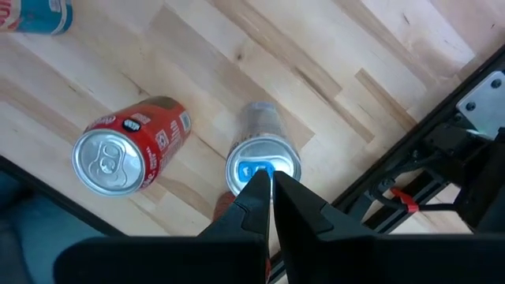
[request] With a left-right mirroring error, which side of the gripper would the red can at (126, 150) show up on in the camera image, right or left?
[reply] Right
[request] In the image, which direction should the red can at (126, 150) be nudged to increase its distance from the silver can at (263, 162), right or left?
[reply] Left
